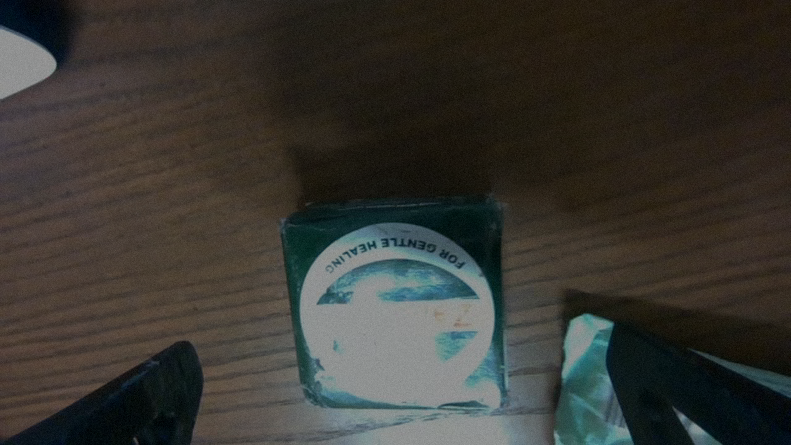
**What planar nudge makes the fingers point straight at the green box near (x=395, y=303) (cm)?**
0.1 centimetres to the right; 0.5 centimetres up.

